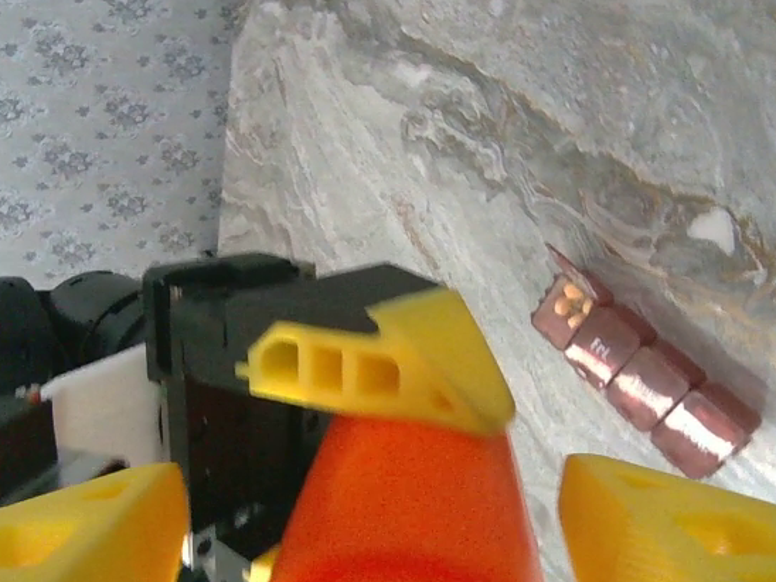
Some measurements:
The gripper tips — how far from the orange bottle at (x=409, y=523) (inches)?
0.3in.

